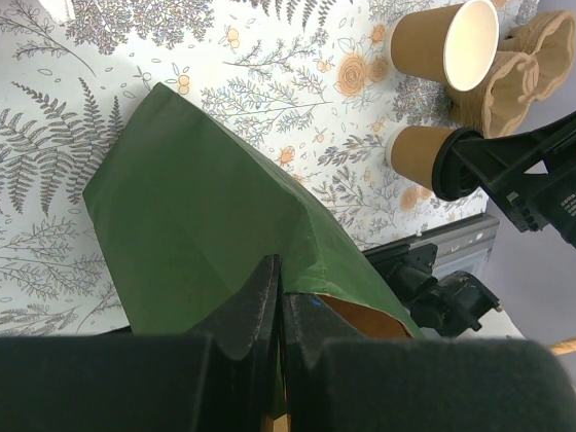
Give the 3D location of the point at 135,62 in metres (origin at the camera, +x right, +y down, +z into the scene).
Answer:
(-0.122, -0.122, 0.318)

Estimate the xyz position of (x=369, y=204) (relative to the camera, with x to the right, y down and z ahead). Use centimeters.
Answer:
(11.0, -1.6, 54.7)

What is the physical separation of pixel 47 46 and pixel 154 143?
11.1cm

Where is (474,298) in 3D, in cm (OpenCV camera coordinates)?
(24.2, 10.7, 52.4)

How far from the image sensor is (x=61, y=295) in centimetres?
34.9

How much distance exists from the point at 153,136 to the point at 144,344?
0.852 ft

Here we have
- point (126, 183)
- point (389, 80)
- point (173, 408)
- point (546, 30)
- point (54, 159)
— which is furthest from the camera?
point (546, 30)

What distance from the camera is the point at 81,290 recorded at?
1.173 ft

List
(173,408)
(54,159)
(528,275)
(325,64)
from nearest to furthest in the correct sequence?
(173,408)
(54,159)
(325,64)
(528,275)

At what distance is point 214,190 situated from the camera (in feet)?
0.65

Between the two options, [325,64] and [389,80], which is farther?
[389,80]

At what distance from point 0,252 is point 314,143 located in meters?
0.31

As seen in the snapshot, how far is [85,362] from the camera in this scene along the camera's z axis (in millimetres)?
31

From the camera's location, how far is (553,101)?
65.4 centimetres

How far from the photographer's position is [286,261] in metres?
0.14

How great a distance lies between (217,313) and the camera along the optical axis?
0.09m

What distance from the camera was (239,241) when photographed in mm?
170

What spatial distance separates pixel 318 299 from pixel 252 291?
17mm

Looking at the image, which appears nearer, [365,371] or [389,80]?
[365,371]

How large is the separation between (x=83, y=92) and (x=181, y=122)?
0.11 meters

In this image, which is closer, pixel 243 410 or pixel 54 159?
pixel 243 410

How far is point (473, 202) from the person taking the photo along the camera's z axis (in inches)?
27.91

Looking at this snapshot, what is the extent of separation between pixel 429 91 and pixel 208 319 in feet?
1.73
